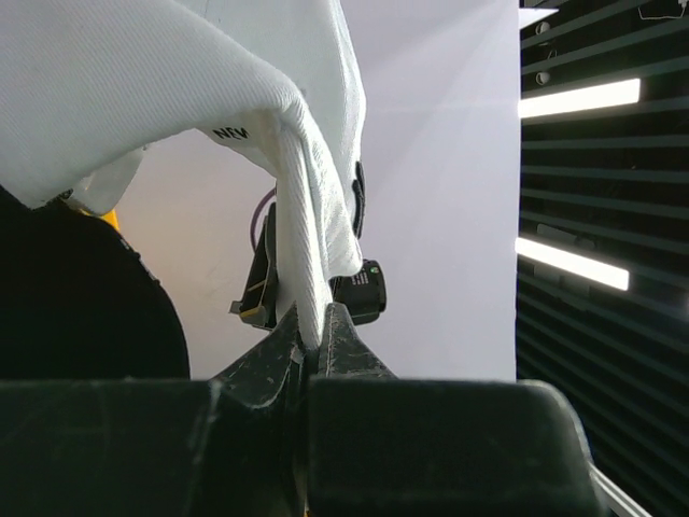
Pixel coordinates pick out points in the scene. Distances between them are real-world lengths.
Calculate the distance from the spot at pixel (598, 127) to the spot at pixel (686, 143).
Answer: 0.43 m.
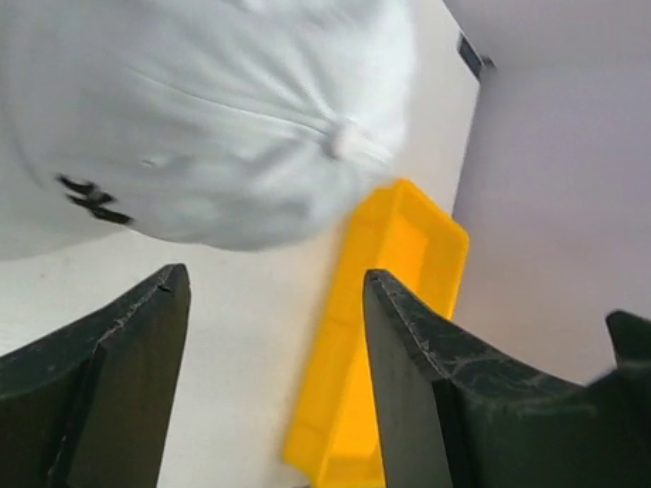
Calculate the distance from the spot at pixel (122, 125) to the spot at pixel (271, 255).
Answer: 0.39 m.
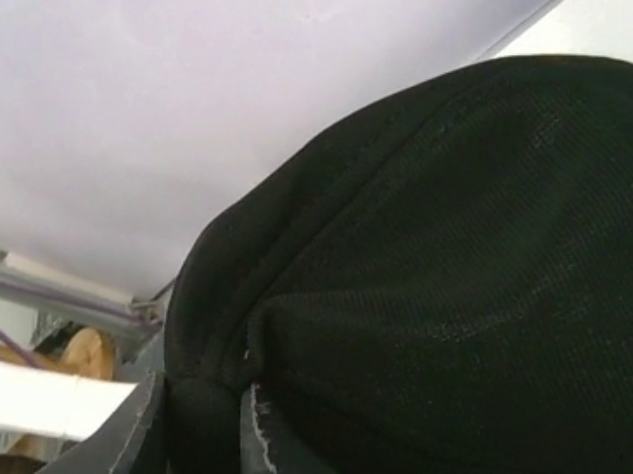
Calculate the distance from the spot at pixel (606, 172) to the spot at pixel (128, 73).
Answer: 0.58 m.
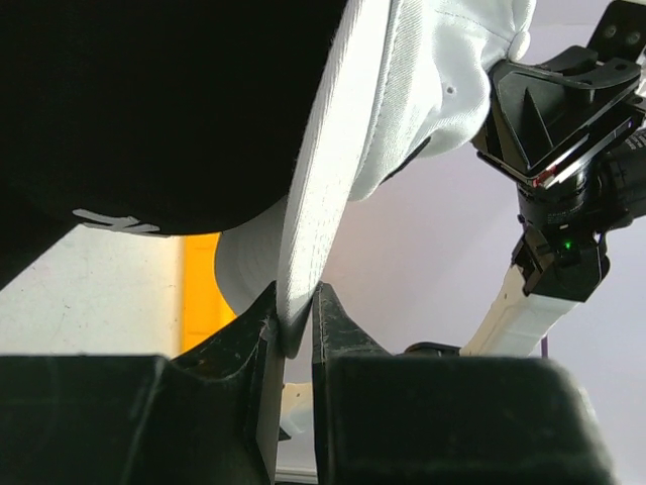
Calculate the distance from the spot at pixel (496, 380) to the spot at pixel (641, 304).
Answer: 1.05 m.
